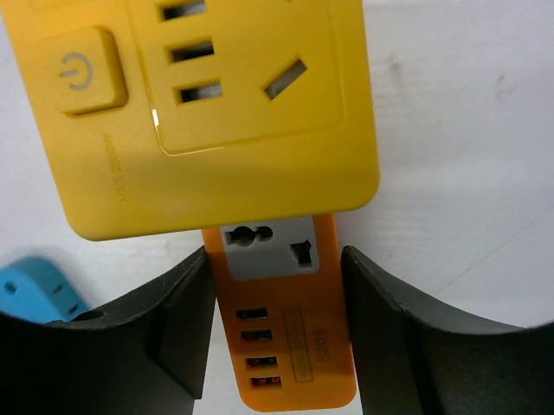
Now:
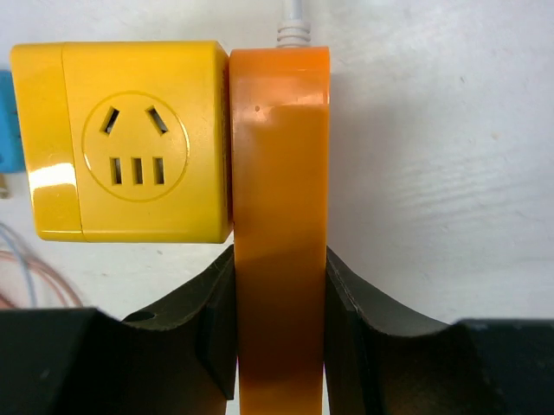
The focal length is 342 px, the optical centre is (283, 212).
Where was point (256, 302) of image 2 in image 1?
moved
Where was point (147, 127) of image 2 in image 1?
out of view
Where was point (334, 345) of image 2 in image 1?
on the gripper
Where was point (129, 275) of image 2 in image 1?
out of view
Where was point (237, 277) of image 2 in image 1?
on the gripper
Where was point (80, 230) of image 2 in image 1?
moved
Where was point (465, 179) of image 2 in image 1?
out of view
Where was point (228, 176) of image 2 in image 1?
moved
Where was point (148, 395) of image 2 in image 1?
on the gripper
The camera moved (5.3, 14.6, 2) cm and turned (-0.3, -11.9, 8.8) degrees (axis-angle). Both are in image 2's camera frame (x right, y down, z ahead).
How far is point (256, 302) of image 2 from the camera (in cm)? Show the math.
Same point in image 1: it moved, so can't triangulate
Depth by eye ≈ 11.7 cm
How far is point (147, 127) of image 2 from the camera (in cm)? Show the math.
Same point in image 1: out of view, so can't triangulate
Depth by eye ≈ 9.6 cm
